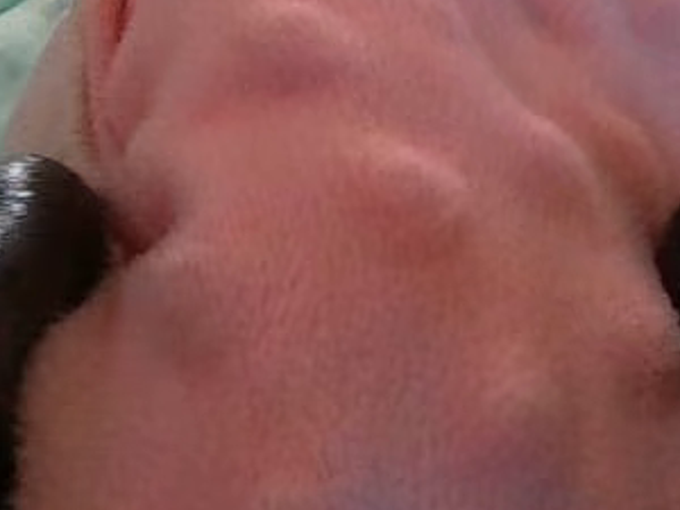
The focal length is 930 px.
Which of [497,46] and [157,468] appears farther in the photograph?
[497,46]

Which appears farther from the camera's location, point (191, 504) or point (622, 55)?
point (622, 55)

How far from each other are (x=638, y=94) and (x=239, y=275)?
5.9 cm

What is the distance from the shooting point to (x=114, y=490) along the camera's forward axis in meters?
0.07

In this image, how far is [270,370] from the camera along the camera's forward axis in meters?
0.07

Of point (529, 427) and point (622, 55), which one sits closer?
point (529, 427)

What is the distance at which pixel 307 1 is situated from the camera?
0.292ft

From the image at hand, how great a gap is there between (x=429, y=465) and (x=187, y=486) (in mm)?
17

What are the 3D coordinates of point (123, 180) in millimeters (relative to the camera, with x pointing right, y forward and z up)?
(-22, 92, 8)

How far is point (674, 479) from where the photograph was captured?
0.254ft

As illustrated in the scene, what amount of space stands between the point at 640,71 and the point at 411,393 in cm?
6.1

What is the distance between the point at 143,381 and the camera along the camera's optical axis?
71 millimetres

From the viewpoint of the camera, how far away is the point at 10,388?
73mm

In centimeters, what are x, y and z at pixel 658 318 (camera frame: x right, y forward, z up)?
(2.9, 8.5, -0.6)

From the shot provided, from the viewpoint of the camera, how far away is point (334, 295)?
2.78 inches

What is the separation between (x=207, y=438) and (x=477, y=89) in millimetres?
43

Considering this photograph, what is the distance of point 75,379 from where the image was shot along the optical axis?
7.4 centimetres

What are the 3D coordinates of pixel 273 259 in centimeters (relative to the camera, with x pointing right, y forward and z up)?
(-0.5, 7.2, 0.0)

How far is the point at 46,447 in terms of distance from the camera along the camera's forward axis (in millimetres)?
72

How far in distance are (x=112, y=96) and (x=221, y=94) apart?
2.0 cm
